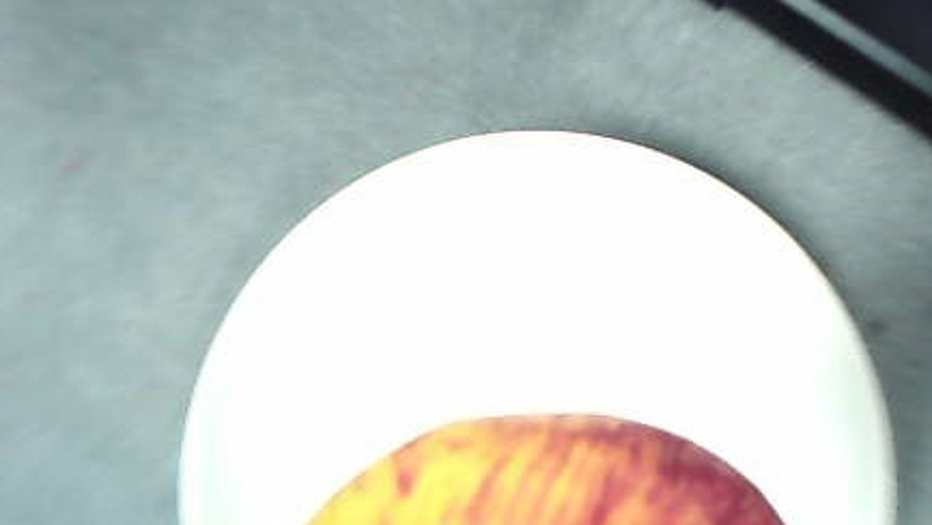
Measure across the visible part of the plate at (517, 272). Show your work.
Actual span ≈ 19.2 cm
Edge pixels: (198, 376), (867, 353)
Span in pixels = √((867 − 198)² + (376 − 353)²) = 669 px
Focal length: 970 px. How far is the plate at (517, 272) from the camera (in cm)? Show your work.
Depth = focal length × actual span ÷ span in pixels = 970 × 19.2 ÷ 669 = 27.8 cm
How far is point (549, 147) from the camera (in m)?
0.284
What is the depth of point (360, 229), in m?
0.289
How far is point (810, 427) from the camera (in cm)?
28.5
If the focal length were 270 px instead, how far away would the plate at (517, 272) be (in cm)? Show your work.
Depth = focal length × actual span ÷ span in pixels = 270 × 19.2 ÷ 669 = 7.7 cm
